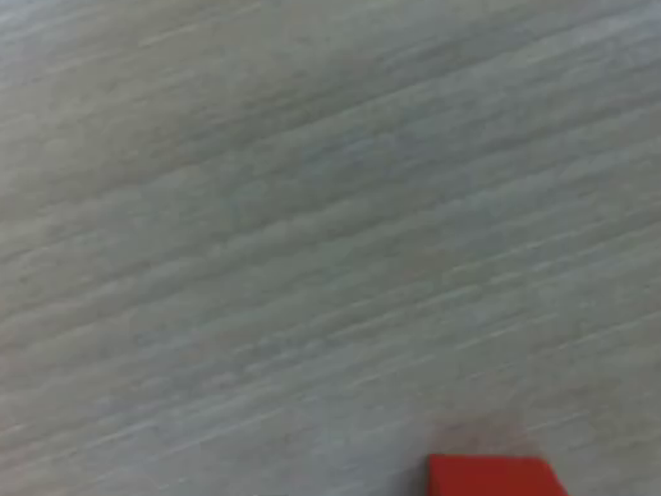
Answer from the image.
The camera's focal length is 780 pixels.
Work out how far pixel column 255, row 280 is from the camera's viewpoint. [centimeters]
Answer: 16.0
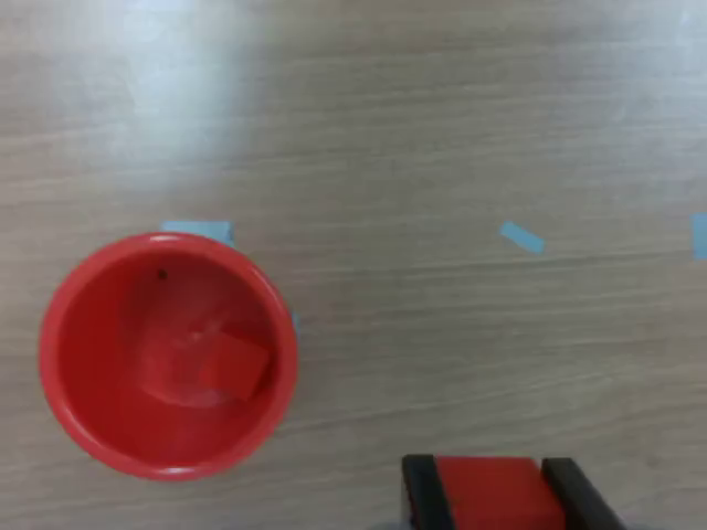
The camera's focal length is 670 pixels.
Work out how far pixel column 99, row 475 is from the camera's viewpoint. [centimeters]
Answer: 33.4
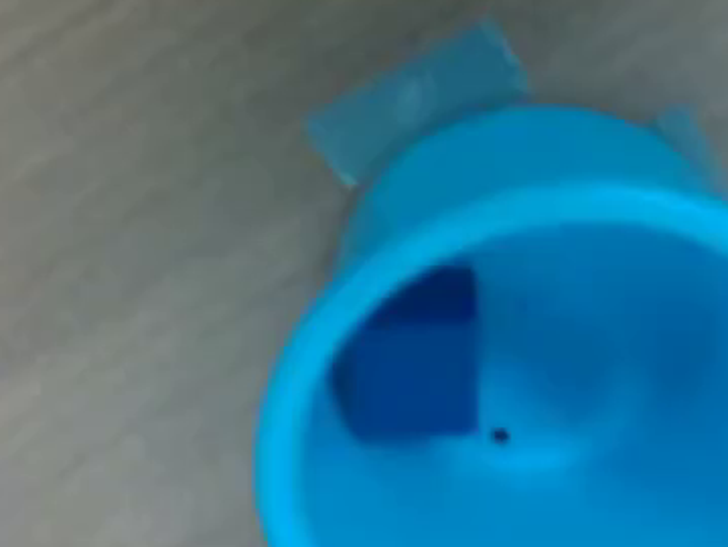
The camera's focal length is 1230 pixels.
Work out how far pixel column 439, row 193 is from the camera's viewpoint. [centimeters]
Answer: 20.0
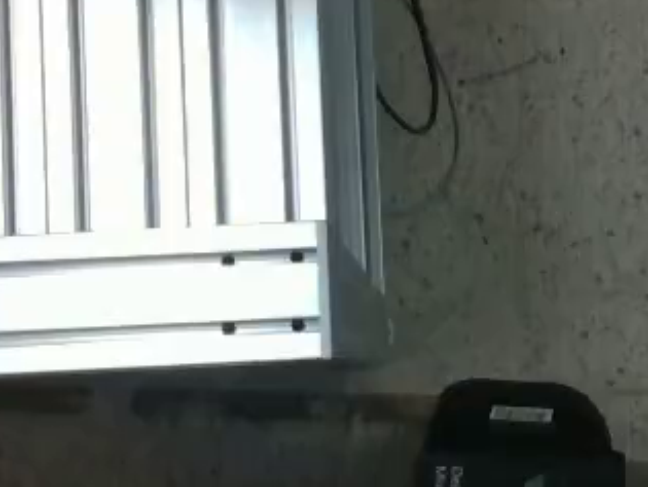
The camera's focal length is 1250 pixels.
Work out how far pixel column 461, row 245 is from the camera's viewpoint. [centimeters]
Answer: 132.8
